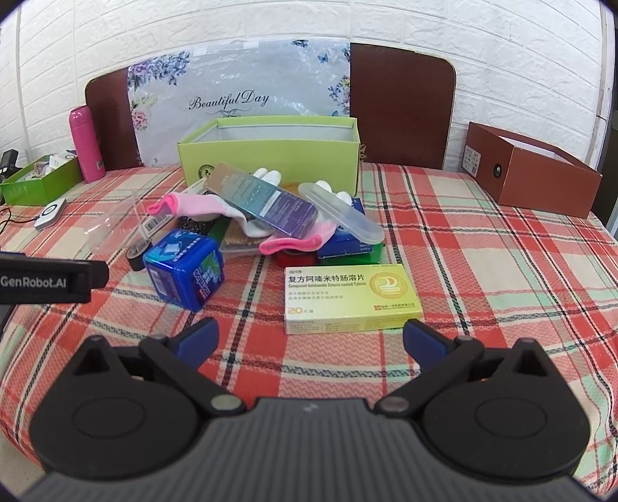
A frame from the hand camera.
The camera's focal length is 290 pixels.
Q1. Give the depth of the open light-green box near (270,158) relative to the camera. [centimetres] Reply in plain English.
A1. The distance from the camera to the open light-green box near (270,158) is 39.0 cm.

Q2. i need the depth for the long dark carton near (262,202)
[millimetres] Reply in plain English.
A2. Along the camera's viewing axis, the long dark carton near (262,202) is 290 mm out.

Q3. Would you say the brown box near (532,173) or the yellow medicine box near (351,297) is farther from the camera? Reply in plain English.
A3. Of the brown box near (532,173) and the yellow medicine box near (351,297), the one sitting further away is the brown box.

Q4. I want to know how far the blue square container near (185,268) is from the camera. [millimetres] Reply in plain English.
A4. The distance from the camera to the blue square container near (185,268) is 223 mm.

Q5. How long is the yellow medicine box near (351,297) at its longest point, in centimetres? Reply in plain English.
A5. The longest visible dimension of the yellow medicine box near (351,297) is 11.9 cm.

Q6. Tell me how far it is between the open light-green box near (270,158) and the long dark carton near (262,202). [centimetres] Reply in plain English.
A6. Measured point to point, the open light-green box near (270,158) and the long dark carton near (262,202) are 12.9 cm apart.

